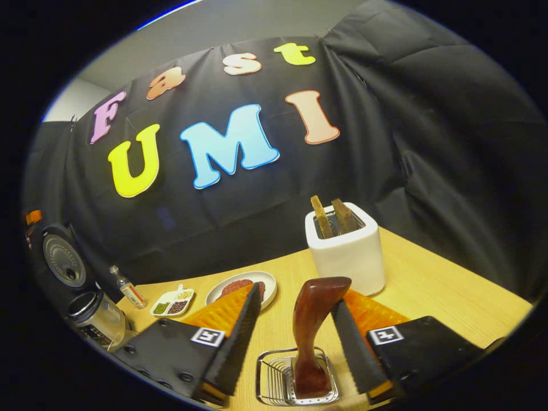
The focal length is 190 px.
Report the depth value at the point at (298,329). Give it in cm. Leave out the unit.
11
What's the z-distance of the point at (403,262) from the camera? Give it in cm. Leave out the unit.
32
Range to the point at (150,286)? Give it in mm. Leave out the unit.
598
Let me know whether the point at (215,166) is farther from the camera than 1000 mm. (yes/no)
no
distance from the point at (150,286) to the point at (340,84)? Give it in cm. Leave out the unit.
137
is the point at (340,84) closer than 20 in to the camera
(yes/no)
no
